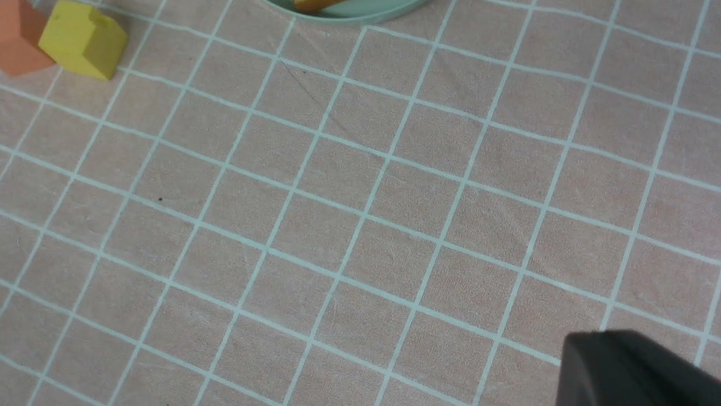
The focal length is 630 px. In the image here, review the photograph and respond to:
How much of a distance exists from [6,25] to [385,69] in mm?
250

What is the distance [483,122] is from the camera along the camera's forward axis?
38.0 cm

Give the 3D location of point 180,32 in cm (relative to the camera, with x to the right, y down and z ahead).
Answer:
(-12.4, -11.7, 43.6)

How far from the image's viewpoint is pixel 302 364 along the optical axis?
0.35 m

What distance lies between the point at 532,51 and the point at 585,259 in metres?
0.13

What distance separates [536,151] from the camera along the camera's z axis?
0.37 metres

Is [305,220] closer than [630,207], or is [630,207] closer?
[630,207]

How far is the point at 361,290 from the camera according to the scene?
36.1 centimetres

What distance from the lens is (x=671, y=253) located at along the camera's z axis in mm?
339

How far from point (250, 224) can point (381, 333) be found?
0.345 ft

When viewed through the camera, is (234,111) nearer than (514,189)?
No

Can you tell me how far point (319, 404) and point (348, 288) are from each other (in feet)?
0.22

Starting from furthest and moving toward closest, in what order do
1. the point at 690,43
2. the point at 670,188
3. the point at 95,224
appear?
the point at 95,224 → the point at 690,43 → the point at 670,188

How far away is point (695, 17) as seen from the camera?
1.241 ft

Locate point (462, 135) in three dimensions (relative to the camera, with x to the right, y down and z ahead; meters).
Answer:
(0.061, -0.040, 0.379)

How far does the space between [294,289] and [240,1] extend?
0.674 feet

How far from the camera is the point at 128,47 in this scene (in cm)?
44.0

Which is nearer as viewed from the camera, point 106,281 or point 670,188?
point 670,188

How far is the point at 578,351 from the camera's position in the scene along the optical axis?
0.332 ft

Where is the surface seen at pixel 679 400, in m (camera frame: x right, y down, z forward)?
(0.043, 0.027, 0.084)

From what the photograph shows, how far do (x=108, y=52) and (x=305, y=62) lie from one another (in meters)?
0.13

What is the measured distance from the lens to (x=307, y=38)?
41.8cm

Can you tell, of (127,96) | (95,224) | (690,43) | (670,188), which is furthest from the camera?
(127,96)
